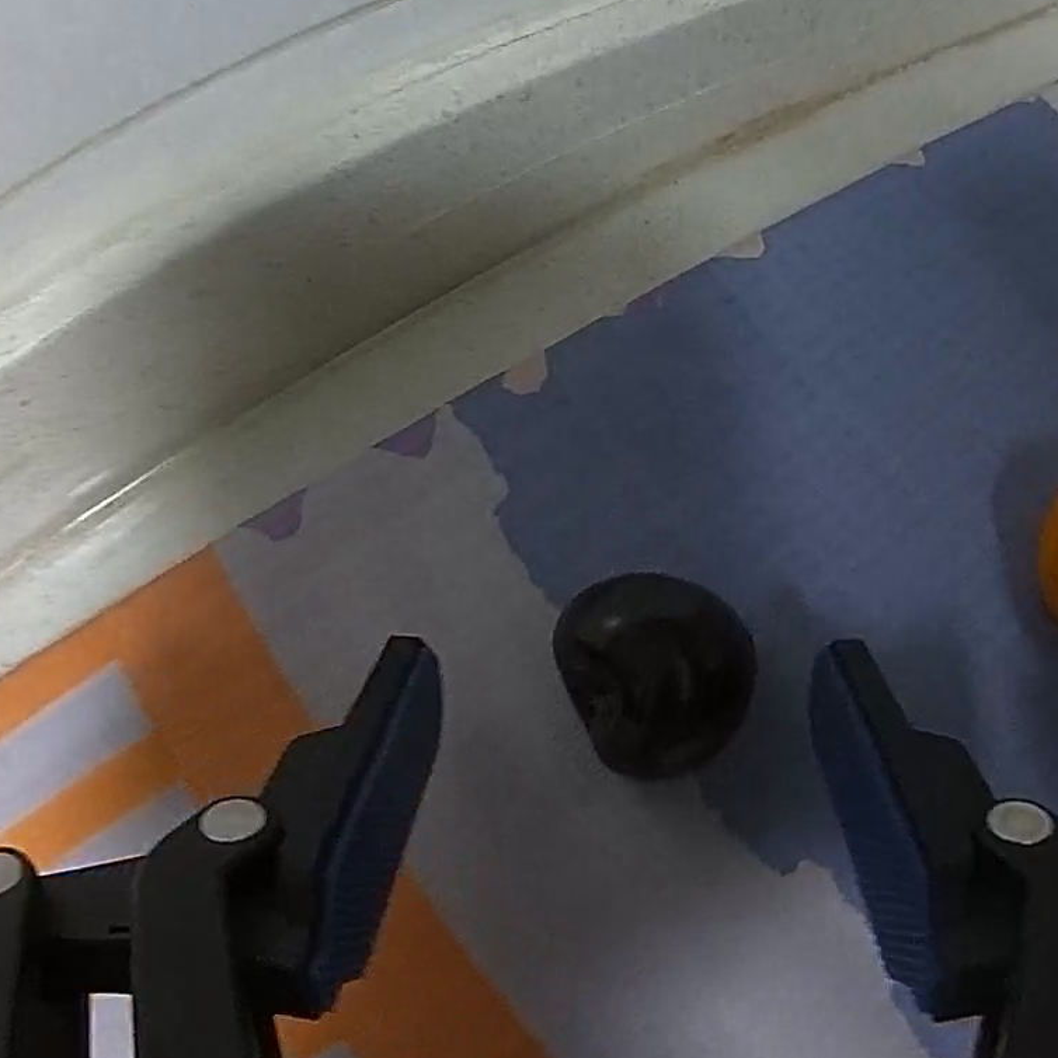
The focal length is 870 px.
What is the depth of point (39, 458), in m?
0.131
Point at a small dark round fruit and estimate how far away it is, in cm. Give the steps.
Pixel: (653, 660)
Endpoints: (615, 577), (706, 759)
Span in the image = √((706 - 615)² + (759 - 577)²) = 203 px
Actual span ≈ 2.9 cm
Depth = focal length · actual span / span in the image = 870 · 2.9 / 203 = 12.4 cm
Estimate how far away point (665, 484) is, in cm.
15.2
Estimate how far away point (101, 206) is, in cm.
12.2
